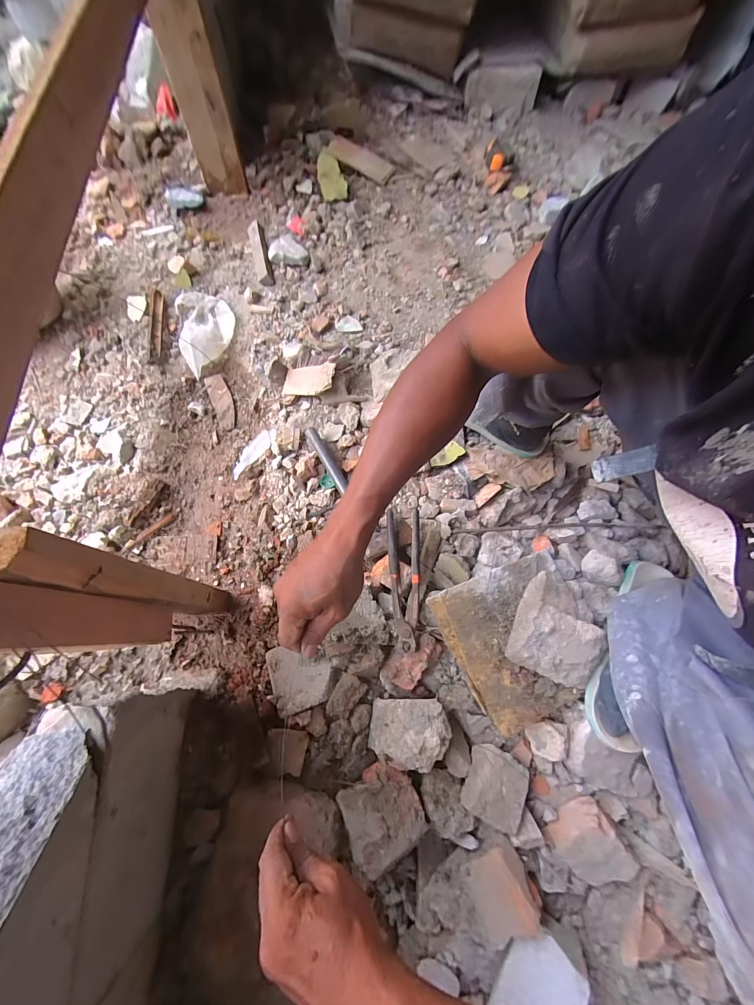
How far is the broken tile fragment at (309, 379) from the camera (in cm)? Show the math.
Edges: (282, 386), (334, 375)
Real size ≈ 10.6 cm
Apparent size = √((334 − 282)² + (386 − 375)²) = 53 px
Focal length ≈ 340 px
Depth = focal length × real size / apparent size = 340 × 10.6 / 53 = 68.0 cm
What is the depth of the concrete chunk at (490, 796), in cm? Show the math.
Edges: (505, 752), (486, 824)
Real size ≈ 10.2 cm
Apparent size = √((505 − 486)² + (824 − 752)²) = 74 px
Depth = focal length × real size / apparent size = 340 × 10.2 / 74 = 46.9 cm
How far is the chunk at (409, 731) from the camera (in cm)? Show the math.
Edges: (368, 735), (451, 735)
Real size ≈ 11.5 cm
Apparent size = 451 − 368 = 83 px
Depth = focal length × real size / apparent size = 340 × 11.5 / 83 = 47.1 cm
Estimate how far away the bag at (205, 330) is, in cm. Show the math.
Edges: (198, 292), (198, 380)
Real size ≈ 19.6 cm
Apparent size = 380 − 292 = 88 px
Depth = focal length × real size / apparent size = 340 × 19.6 / 88 = 75.7 cm
